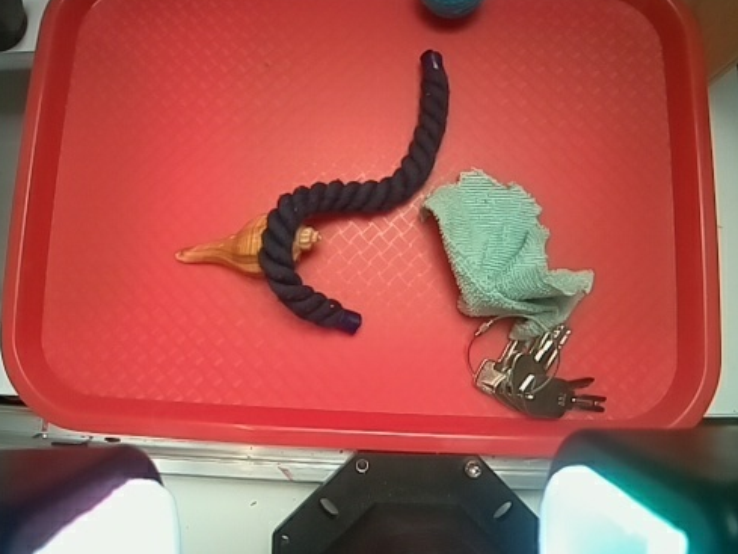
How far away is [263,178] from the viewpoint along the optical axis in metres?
0.30

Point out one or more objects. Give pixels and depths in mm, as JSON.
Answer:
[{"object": "red tray", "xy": [183, 50], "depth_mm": 314}]

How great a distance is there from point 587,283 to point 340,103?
0.589 feet

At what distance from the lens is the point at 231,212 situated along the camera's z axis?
29.9cm

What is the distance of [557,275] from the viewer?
0.899 ft

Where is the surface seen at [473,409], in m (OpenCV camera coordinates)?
(0.059, 0.075, 0.283)

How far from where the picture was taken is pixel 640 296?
0.29m

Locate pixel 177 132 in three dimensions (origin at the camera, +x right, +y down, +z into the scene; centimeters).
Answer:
(-11.9, -9.1, 30.6)

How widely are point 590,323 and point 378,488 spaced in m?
0.15

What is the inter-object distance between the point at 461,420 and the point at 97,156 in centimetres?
27.4

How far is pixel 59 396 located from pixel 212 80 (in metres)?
0.21

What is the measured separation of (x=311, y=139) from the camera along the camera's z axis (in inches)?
12.05

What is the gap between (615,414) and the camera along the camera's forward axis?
28.3cm

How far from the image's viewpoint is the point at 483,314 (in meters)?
0.28

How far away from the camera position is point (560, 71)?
0.31 m
